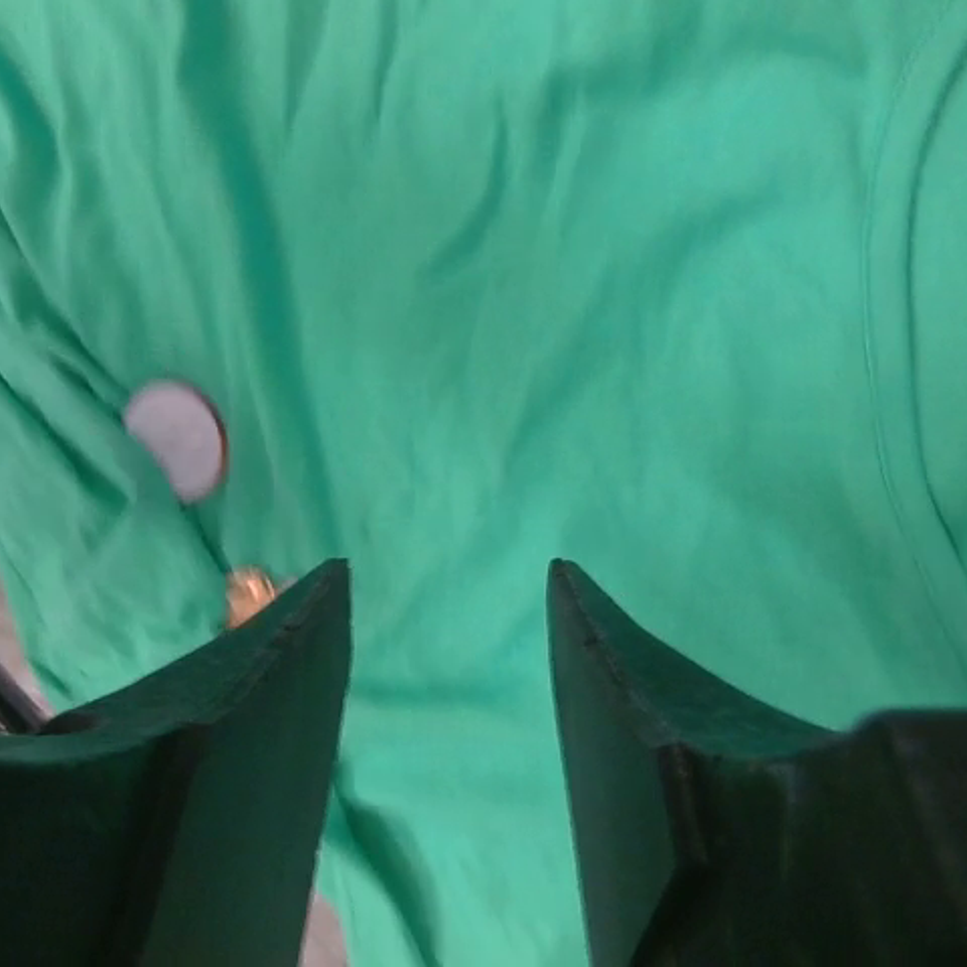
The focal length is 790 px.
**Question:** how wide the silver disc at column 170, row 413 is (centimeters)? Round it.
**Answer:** 4

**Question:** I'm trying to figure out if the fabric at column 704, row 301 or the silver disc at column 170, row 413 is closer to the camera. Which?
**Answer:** fabric

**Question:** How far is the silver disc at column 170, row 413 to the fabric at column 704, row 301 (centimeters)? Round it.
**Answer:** 19

